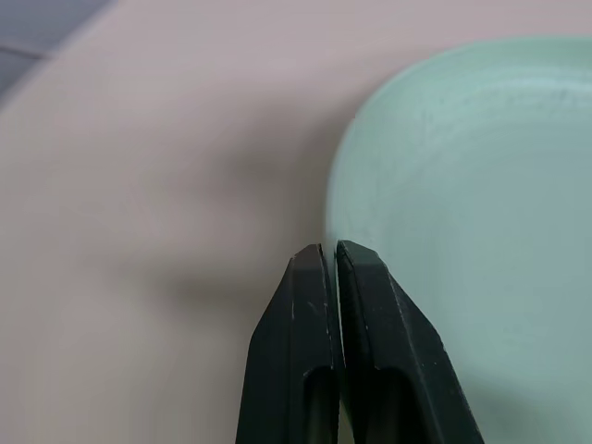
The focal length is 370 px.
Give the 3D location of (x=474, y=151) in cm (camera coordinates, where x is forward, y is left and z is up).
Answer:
(14.5, -7.2, 2.9)

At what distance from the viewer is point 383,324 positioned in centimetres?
6.6

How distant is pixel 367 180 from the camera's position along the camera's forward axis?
13.1 cm

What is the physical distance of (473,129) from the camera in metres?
0.149

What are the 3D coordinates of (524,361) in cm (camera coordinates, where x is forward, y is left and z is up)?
(10.5, -6.7, -4.0)

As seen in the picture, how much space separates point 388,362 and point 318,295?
18 mm

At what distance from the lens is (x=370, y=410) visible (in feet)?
0.208

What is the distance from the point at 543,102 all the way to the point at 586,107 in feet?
0.064

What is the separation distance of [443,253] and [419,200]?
2.2 centimetres

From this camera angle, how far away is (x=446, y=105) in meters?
0.146

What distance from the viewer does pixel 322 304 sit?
7.0 cm

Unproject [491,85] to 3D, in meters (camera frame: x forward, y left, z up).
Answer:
(0.151, -0.082, 0.058)

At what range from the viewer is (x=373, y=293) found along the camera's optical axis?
0.072 meters

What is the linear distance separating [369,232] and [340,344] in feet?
0.187

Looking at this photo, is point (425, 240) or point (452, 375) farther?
point (425, 240)

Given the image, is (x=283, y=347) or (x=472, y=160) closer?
(x=283, y=347)

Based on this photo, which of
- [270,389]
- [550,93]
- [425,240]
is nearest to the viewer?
[270,389]

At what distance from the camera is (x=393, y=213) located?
0.425 ft

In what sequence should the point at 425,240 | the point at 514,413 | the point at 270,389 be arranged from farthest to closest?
1. the point at 425,240
2. the point at 514,413
3. the point at 270,389

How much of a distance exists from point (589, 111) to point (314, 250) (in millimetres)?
149

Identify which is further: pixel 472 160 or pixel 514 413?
pixel 472 160

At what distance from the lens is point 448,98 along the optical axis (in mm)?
147
